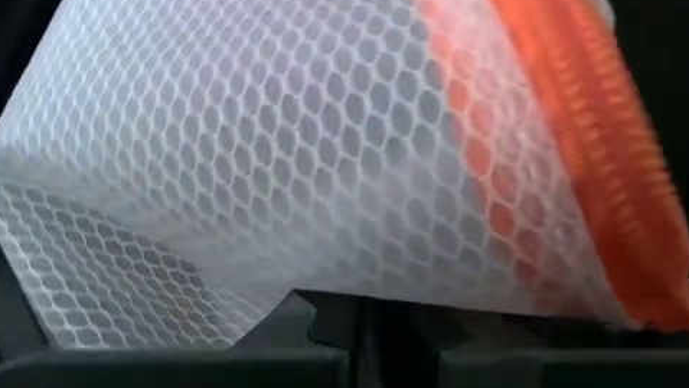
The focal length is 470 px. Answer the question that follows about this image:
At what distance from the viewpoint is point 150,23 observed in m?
0.09

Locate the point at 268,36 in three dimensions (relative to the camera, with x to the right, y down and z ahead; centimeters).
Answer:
(-1.3, -2.6, 7.7)

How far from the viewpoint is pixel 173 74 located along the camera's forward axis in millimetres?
82

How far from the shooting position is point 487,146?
6.6 centimetres

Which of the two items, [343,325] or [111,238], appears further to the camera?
[111,238]

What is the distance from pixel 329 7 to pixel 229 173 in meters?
0.03

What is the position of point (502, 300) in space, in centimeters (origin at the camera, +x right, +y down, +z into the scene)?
(2.4, 1.6, 7.4)

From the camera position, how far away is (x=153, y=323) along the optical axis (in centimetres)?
9.8

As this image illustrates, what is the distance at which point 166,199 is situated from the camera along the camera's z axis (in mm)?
86

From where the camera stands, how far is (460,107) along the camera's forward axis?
66 mm

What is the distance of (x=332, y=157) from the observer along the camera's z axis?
0.07 meters

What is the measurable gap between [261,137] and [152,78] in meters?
0.03

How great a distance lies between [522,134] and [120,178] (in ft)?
0.23

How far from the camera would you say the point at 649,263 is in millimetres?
70

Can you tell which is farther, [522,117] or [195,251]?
[195,251]

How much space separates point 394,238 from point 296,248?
0.02 m

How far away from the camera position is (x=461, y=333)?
0.06 m

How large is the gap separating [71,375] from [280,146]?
47 mm

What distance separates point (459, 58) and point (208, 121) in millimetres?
42

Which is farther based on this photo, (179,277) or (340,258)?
(179,277)

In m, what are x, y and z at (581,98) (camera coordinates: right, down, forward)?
(0.033, -0.013, 0.065)
